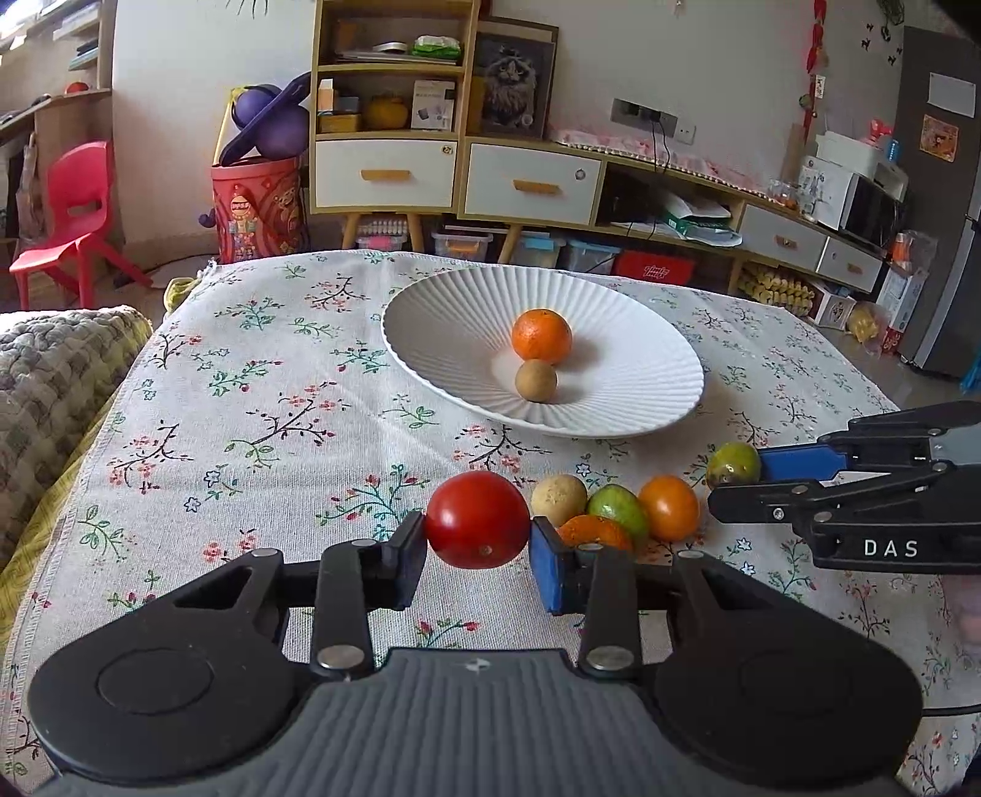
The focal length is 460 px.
Operator: Relative to the partly hidden orange fruit at (669, 506), is the camera's pointing error a leftward one?
Robot: Yes.
Operator: If the red tomato at (477, 518) tows the partly hidden orange fruit at (669, 506) behind it, which way is the pair heading in the image, right or left?
Robot: Left.
